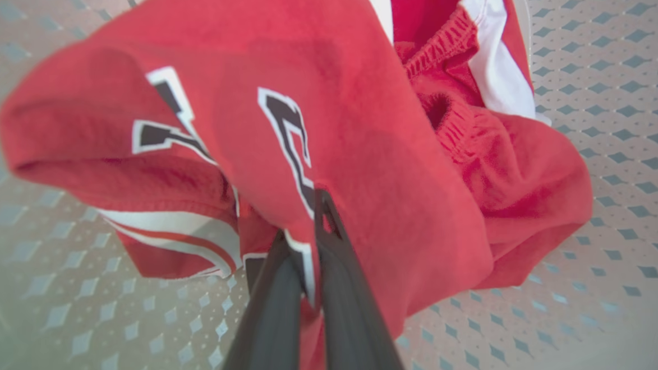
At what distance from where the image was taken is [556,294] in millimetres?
144

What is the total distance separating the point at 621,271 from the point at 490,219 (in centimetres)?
7.7

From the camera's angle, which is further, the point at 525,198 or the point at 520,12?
the point at 520,12

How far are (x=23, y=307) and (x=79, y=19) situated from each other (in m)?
0.11

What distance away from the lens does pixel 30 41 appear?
88 millimetres

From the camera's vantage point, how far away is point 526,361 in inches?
4.78

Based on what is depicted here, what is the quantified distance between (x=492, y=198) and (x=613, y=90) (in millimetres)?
99

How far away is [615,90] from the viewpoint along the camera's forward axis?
141 mm

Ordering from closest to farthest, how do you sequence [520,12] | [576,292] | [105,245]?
1. [105,245]
2. [576,292]
3. [520,12]

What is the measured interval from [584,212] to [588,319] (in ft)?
0.17

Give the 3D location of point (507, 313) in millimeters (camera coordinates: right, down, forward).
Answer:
(92, 66, 143)

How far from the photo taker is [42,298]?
0.09 meters

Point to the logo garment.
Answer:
[239,97]

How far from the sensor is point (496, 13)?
0.445 ft

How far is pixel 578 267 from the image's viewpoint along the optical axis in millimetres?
148

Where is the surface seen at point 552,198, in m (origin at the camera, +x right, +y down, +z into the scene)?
(0.105, 0.006, 0.129)

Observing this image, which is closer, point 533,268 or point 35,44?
point 35,44

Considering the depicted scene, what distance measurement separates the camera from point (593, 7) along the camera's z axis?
0.455 ft
